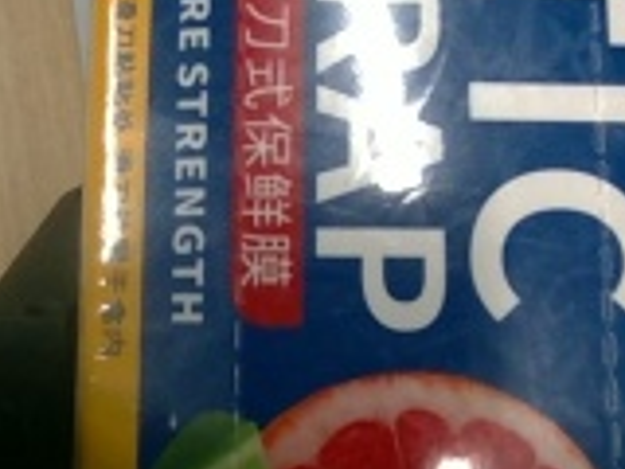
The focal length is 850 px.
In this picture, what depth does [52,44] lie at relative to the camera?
0.179 meters

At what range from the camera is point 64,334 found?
0.232 feet

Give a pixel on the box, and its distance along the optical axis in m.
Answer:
[474, 130], 0.060 m

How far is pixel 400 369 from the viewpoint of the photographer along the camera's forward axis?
5.9 centimetres

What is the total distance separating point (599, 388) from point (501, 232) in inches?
0.52

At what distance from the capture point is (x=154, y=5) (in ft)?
0.199

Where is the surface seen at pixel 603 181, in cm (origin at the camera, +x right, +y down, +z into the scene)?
(2.1, -0.4, 6.1)

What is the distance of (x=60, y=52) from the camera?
0.179m

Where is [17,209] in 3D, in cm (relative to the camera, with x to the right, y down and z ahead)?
(-6.1, -0.5, 17.7)

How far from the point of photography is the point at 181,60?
6.0cm

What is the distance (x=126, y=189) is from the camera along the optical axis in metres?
0.060

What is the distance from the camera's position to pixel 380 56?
60mm
